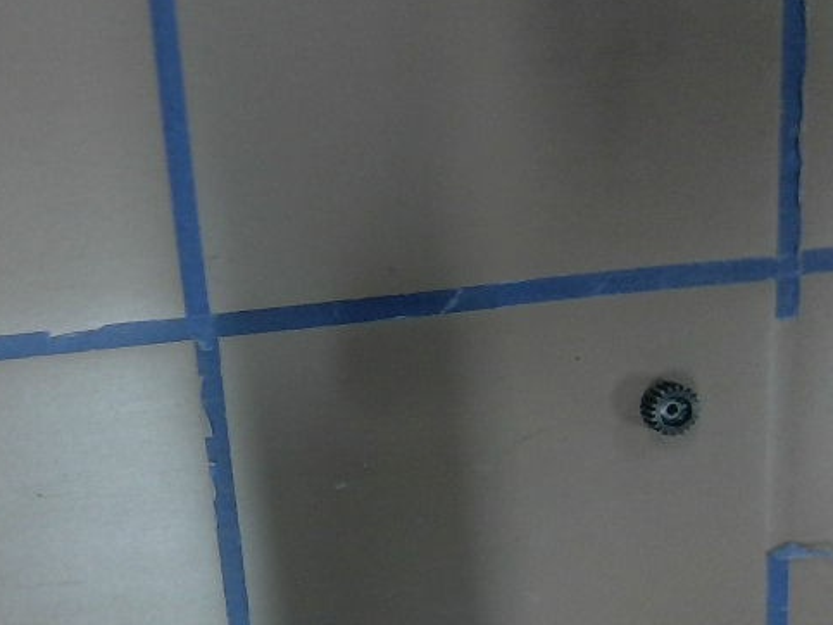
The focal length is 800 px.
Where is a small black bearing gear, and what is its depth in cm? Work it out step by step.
Location: (671, 404)
Opposite edges: (642, 397), (696, 419)
Size in the image = √((696 − 642)² + (419 − 397)²) = 58 px
Actual size ≈ 2.4 cm
Depth = focal length × actual size / size in the image = 800 × 2.4 / 58 = 33.1 cm
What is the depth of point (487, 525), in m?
0.35
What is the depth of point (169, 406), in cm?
33.7
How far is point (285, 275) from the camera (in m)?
0.33
